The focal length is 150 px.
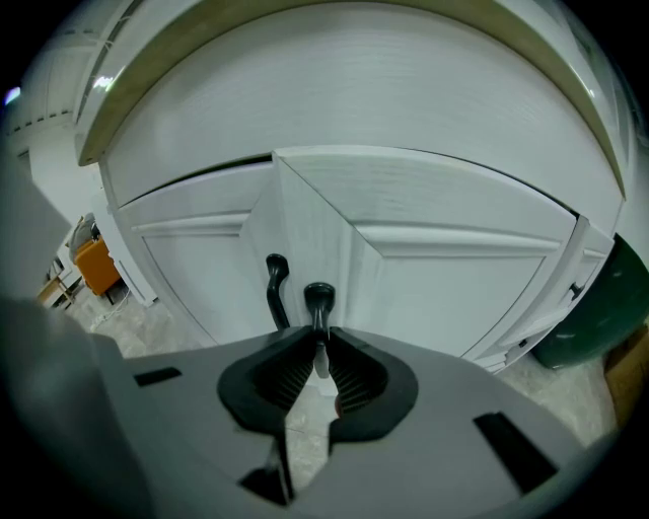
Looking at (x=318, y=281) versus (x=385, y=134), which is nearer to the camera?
(x=385, y=134)

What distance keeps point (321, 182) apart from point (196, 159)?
0.095m

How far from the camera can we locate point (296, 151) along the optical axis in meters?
0.090

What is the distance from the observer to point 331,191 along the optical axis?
0.096 meters

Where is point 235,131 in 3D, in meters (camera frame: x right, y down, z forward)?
(-0.053, -0.075, 0.070)

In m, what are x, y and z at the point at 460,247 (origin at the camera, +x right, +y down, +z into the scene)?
(0.100, -0.005, 0.091)

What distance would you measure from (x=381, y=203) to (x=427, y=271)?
64 millimetres

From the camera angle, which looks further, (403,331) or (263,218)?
(403,331)

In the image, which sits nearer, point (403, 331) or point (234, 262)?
point (234, 262)

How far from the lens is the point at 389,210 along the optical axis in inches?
3.84

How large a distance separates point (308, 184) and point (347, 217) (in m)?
0.033

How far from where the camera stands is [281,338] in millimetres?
85

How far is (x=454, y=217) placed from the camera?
3.18 inches

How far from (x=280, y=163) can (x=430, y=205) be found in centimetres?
10.0

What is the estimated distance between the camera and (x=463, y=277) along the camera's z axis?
0.104 metres

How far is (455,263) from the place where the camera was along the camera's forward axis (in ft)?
0.325

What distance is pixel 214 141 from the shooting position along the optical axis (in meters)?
0.074
